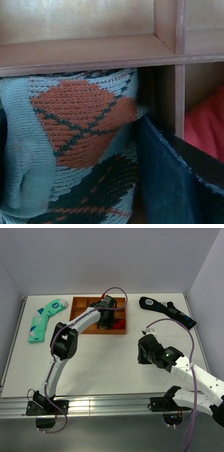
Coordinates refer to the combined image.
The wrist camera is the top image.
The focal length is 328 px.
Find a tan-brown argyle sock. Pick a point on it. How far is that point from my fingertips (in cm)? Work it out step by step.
Where the fingertips would meet: pixel (74, 118), depth ≈ 14.9 cm
Tan-brown argyle sock: pixel (73, 153), depth ≈ 11.6 cm
Forward = object depth - fingertip depth = 11.6 - 14.9 = -3.3 cm
Right of the fingertips ≈ 0.1 cm
Down from the fingertips ≈ 0.9 cm
Distance = √(forward² + right² + down²) = √((-3.3)² + 0.1² + 0.9²) = 3.4 cm
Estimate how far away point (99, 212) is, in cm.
12.1
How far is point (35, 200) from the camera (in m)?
0.12
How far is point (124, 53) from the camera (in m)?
0.12
